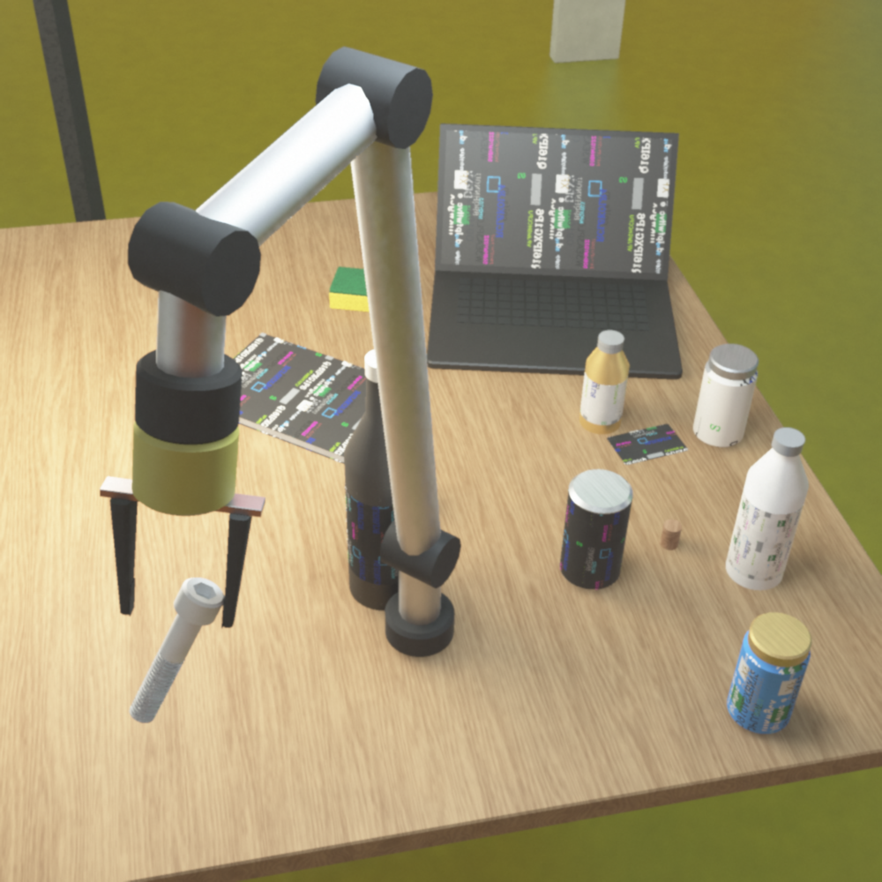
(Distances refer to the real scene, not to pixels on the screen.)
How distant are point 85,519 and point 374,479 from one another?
0.403 m

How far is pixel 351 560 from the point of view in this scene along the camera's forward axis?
126.6 centimetres

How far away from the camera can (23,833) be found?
1081 millimetres

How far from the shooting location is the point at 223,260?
2.365 ft

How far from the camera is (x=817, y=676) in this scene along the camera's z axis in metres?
1.233

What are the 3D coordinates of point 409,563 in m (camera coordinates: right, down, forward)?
(-0.030, 0.116, 1.165)

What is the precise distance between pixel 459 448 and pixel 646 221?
0.494 m

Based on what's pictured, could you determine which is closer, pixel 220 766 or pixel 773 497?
pixel 220 766

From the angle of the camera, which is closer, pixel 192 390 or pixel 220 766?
pixel 192 390

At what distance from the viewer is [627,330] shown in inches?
65.64

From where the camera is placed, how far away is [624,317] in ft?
5.538

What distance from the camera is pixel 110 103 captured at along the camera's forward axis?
162.60 inches

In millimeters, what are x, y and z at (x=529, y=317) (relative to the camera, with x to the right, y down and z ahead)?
(122, -170, 1685)

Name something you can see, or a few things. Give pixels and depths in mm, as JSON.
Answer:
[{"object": "cylinder", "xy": [670, 534], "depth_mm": 1350}, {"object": "card", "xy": [646, 444], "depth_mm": 1502}]

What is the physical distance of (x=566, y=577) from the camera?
131.8cm

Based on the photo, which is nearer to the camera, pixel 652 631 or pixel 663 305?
pixel 652 631

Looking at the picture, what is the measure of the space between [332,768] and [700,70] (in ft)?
12.579

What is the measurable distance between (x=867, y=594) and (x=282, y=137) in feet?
2.805
